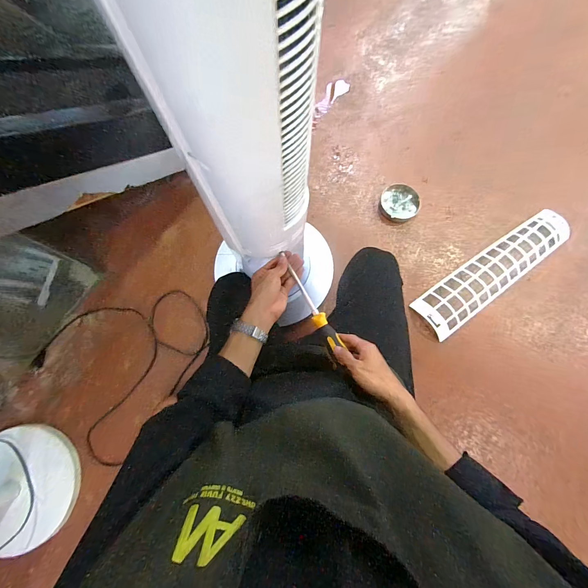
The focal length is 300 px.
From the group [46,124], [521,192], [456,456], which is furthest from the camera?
[521,192]

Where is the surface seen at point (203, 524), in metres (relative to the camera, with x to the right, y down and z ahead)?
(-0.075, 0.190, 0.246)

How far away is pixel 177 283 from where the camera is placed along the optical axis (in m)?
0.92

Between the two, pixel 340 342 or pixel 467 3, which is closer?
pixel 340 342

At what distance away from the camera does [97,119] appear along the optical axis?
0.65m

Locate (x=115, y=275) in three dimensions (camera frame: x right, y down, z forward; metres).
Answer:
(-0.516, -0.053, 0.862)

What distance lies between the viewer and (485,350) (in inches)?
32.97

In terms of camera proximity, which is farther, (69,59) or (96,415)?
(96,415)

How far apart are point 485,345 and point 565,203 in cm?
51.1

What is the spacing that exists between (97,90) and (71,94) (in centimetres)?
5.8

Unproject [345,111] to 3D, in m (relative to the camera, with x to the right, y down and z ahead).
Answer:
(0.172, -0.609, 0.998)

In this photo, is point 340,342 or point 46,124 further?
point 46,124

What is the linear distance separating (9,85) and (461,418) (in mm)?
1183

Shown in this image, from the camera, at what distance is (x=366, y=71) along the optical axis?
102.4 centimetres

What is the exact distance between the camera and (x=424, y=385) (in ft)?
2.68

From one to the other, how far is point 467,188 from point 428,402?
0.68 metres

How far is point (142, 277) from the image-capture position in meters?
0.89

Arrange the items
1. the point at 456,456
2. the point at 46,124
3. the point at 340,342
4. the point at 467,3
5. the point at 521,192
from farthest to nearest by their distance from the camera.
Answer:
the point at 467,3 > the point at 521,192 > the point at 46,124 > the point at 340,342 > the point at 456,456

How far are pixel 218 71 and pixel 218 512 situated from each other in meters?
0.39

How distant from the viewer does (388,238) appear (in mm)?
908

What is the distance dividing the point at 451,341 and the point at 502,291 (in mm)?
214

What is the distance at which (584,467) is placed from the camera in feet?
2.55

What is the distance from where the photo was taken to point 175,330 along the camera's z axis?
0.88m
